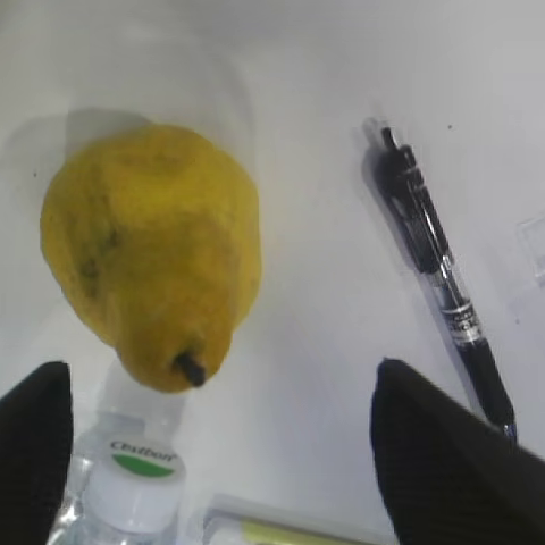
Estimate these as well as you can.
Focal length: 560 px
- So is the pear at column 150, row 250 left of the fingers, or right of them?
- left
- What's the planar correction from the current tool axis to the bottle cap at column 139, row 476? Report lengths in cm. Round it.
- left 3 cm, then down 6 cm
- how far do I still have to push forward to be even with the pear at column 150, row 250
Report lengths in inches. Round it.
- 1 in
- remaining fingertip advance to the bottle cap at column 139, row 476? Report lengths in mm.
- 45 mm
